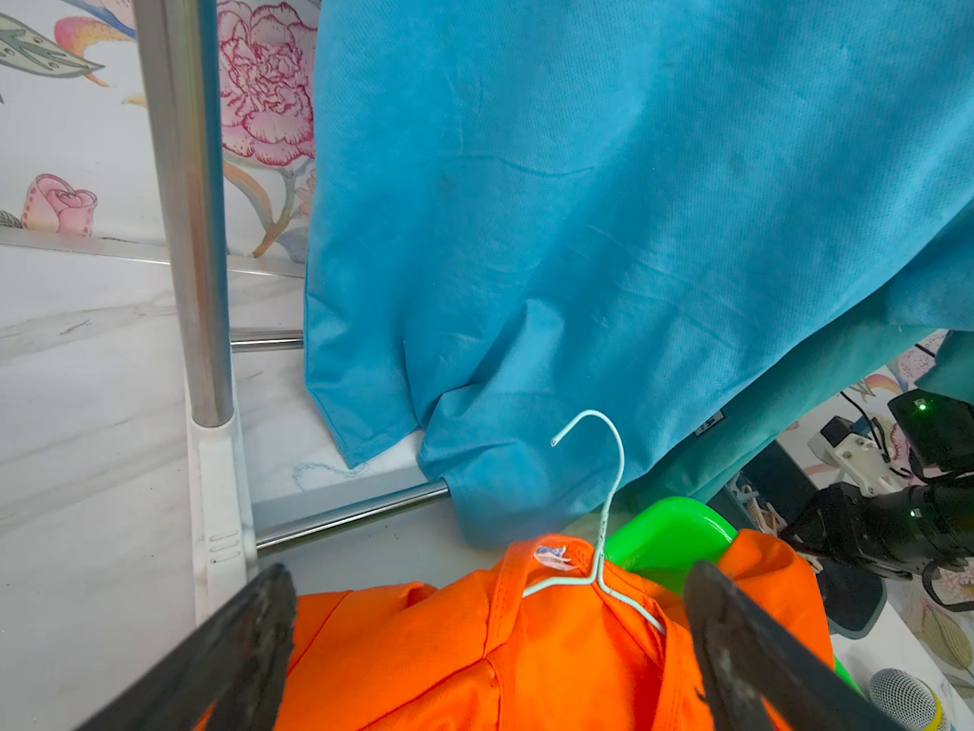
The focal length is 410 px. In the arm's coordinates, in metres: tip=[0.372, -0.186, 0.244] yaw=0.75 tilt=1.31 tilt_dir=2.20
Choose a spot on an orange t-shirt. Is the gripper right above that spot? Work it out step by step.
Orange t-shirt: at (413, 655)
Where the gripper would land: (377, 686)
Offset right in the image: about 0.013 m
Offset up in the image: about 0.010 m
Image right, in the arm's axes = (cos(yaw), sin(yaw)) = (cos(0.75), sin(0.75)) = (0.732, 0.682)
Image up, in the arm's axes = (-sin(yaw), cos(yaw)) = (-0.682, 0.732)
Move = offset right * image right + offset up * image up = 0.013 * (0.732, 0.682) + 0.010 * (-0.682, 0.732) = (0.003, 0.016) m
New position = tip + move = (0.372, -0.186) + (0.003, 0.016) = (0.375, -0.170) m
Distance to move = sqrt(0.003^2 + 0.016^2) = 0.016 m
Lined up (within 0.02 m)? 0.016 < 0.02, so yes
